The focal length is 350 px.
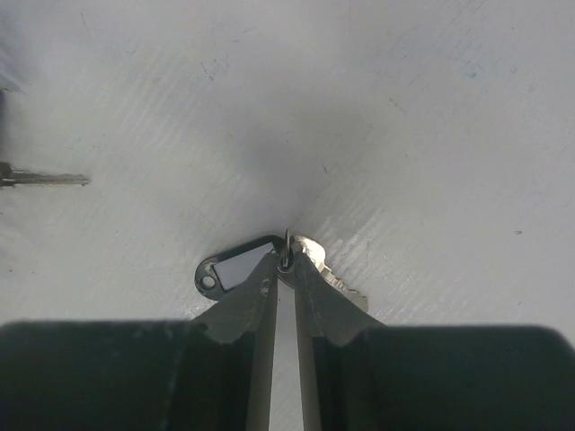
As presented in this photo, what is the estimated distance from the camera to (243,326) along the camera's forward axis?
74mm

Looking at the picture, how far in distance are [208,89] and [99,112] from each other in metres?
0.05

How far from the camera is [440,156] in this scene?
16.0cm

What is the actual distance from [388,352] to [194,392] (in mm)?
22

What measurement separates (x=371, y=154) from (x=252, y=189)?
0.06m

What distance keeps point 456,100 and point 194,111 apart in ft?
0.39

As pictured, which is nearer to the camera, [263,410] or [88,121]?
[263,410]

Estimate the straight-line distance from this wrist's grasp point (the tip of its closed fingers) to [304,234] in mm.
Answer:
20

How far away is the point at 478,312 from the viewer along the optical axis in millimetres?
170

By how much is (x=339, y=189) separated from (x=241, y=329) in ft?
0.33

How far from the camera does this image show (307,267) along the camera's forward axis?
12.4 cm

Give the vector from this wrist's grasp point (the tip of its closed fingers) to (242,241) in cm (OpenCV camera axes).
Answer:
(-2.0, -0.8, 1.4)

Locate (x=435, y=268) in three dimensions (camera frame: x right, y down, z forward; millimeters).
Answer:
(70, 23, 167)

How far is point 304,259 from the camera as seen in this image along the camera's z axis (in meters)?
0.14

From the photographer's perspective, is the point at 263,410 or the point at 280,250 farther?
the point at 280,250

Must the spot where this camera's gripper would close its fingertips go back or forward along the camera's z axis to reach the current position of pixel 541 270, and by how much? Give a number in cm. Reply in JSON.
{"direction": "forward", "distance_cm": 1.9}

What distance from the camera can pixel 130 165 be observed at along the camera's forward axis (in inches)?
6.21

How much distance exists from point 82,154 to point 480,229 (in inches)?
7.37

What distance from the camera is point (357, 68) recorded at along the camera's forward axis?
0.15 metres

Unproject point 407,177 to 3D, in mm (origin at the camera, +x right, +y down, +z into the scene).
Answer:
(55, -20, 161)

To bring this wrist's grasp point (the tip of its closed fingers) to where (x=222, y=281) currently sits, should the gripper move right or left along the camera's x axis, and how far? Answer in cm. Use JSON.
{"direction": "left", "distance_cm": 3.0}

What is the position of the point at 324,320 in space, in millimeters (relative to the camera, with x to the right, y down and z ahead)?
(8, 22, 79)

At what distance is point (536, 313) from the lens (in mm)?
171

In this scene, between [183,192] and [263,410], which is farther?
[183,192]

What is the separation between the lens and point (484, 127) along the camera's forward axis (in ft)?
0.52
